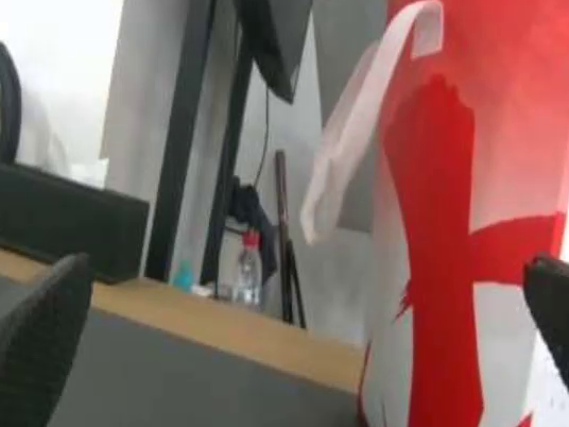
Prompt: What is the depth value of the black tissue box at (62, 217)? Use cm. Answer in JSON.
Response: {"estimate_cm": 75.1}

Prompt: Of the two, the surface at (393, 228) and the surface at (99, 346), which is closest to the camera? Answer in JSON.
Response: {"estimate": "surface at (393, 228)"}

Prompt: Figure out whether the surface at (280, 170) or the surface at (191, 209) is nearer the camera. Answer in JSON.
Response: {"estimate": "surface at (191, 209)"}

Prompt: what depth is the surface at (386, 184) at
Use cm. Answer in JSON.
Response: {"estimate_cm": 41.4}

